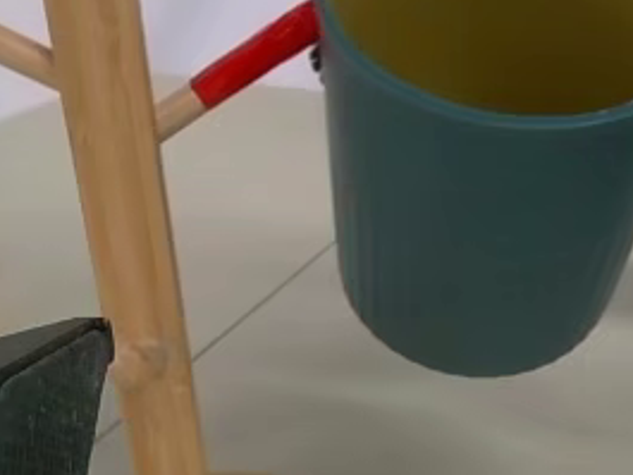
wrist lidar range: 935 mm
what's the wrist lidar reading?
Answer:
The wrist lidar reads 935 mm.
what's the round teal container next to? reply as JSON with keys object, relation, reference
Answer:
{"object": "teal container", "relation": "next to", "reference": "wooden rack"}
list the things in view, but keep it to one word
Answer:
container
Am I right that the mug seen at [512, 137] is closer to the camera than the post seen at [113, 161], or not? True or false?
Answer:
True.
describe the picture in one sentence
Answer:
A close-up of a teal cup-like container with a yellowish inside, beside a wooden post with pegs, one of them red toward its end, above a pale tiled surface.
